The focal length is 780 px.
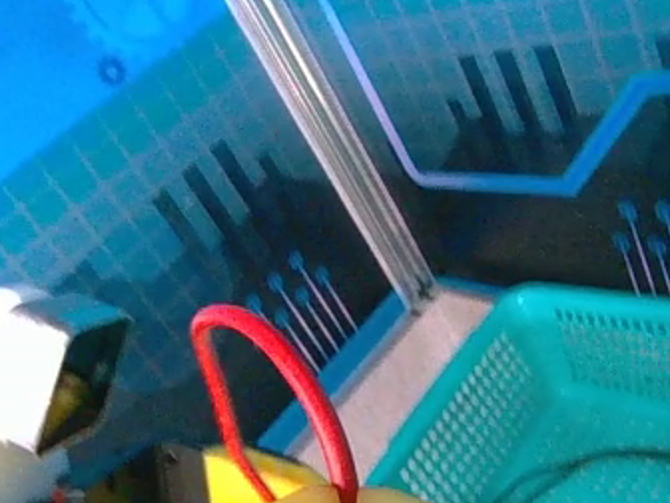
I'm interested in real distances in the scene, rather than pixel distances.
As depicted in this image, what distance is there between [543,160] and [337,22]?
0.828 ft

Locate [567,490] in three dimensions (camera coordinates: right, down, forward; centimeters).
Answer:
(19.3, 19.8, 64.8)

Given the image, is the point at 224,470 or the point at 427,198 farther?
the point at 427,198

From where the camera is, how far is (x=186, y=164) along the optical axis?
32.11 inches

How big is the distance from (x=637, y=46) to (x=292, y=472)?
1.452 feet

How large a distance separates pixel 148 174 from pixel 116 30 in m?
0.143

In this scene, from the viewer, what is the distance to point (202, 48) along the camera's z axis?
0.813 meters

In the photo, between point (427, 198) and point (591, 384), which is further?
point (427, 198)

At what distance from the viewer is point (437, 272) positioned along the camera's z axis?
100.0 cm

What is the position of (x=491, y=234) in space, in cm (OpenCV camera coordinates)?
(17.3, -1.9, 86.5)

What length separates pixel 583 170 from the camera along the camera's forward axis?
0.705 m

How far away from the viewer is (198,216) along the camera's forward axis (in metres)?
0.832

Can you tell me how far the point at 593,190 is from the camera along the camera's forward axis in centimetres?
71.2

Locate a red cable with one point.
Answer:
(284, 360)

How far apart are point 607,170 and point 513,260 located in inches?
8.09

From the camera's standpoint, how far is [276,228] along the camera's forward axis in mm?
894

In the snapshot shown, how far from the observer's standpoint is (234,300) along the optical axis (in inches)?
34.22

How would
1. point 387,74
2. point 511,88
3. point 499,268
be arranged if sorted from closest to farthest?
point 511,88 < point 387,74 < point 499,268
